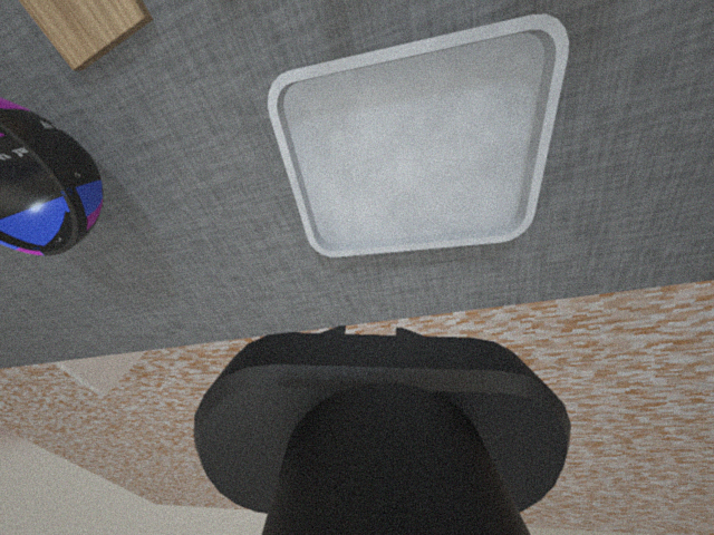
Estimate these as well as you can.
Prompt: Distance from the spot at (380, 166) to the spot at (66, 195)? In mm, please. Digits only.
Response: 272

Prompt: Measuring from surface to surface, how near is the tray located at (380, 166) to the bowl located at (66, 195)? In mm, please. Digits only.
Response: 176

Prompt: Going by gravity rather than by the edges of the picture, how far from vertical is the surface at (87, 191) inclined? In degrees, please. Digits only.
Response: 18

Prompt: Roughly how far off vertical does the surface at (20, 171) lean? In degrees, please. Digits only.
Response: 42

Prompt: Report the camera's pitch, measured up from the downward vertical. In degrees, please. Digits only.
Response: 36

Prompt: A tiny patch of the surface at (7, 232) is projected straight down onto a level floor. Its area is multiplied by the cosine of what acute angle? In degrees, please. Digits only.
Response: 81

